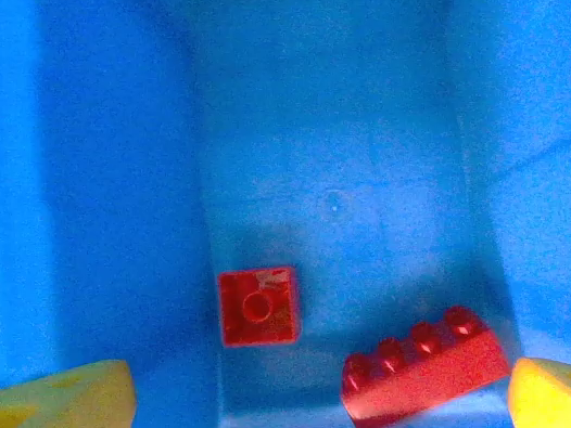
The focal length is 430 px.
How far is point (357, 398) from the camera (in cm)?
16.2
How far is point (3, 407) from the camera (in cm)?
7.0
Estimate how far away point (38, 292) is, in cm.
10.3
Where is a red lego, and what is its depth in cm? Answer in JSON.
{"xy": [448, 358], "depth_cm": 16.1}
